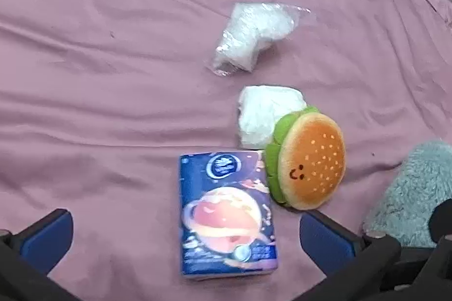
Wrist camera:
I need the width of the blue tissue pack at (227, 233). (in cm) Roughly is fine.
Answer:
Roughly 5 cm.
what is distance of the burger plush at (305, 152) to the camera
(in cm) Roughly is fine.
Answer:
Roughly 19 cm.
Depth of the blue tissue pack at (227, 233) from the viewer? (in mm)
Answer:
Roughly 187 mm.
